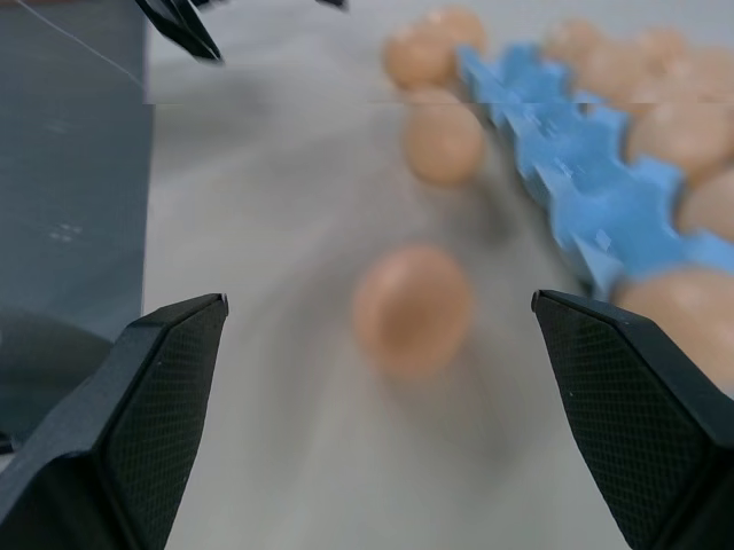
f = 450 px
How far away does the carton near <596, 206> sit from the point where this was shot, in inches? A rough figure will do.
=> 8 inches
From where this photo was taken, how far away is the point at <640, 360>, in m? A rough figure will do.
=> 0.07 meters
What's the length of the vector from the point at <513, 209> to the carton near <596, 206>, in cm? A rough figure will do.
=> 4 centimeters
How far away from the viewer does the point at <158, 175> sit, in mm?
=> 252 millimeters
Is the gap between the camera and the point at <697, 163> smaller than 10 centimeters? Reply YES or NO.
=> NO
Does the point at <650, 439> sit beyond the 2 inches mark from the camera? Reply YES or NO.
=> YES
